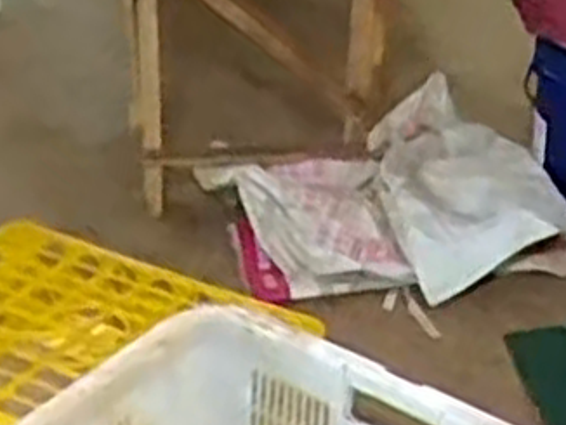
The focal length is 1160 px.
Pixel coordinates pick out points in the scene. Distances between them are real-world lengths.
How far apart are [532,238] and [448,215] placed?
134 millimetres

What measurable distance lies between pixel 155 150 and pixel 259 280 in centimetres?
25.2

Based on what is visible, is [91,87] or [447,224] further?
[91,87]

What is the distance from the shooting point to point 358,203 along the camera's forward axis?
165.2cm

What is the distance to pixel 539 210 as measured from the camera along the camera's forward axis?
155.9cm

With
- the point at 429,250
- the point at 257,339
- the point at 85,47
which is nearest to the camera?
the point at 257,339

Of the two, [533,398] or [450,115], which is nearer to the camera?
[533,398]

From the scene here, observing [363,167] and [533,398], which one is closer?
[533,398]

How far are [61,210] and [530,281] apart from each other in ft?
2.631

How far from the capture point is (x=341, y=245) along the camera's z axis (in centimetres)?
163.5

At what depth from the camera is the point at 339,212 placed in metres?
1.644

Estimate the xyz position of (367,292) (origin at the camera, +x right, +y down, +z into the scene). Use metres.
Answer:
(0.118, 0.112, 1.617)

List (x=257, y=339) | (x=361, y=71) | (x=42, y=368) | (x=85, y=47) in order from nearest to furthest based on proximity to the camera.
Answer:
1. (x=257, y=339)
2. (x=42, y=368)
3. (x=361, y=71)
4. (x=85, y=47)

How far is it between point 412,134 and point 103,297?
572 mm

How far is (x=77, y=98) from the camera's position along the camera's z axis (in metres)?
2.235

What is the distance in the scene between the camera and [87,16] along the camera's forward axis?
2.234 m

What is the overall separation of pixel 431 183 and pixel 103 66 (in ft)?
2.734

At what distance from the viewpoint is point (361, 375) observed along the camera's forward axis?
39.79 inches

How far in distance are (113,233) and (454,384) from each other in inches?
24.72

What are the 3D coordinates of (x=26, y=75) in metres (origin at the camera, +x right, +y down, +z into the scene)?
(-0.479, -0.258, 2.205)

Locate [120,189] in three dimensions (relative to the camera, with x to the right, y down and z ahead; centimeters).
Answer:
(-26.8, -3.8, 194.0)

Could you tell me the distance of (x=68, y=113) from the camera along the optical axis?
2223 millimetres

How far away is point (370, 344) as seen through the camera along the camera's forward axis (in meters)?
1.551
